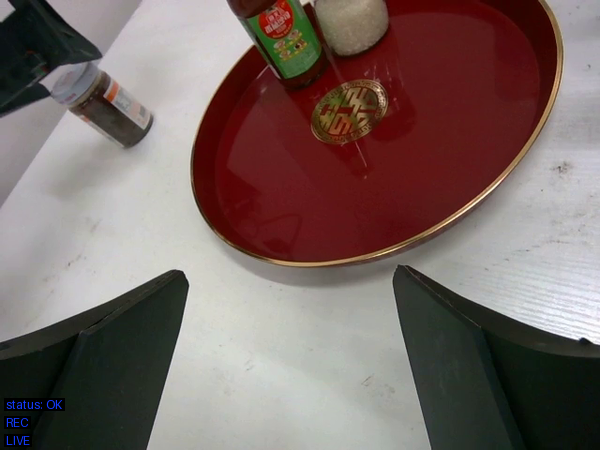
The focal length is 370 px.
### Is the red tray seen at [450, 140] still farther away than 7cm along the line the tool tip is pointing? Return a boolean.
True

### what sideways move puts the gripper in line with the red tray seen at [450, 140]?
Right by 11cm

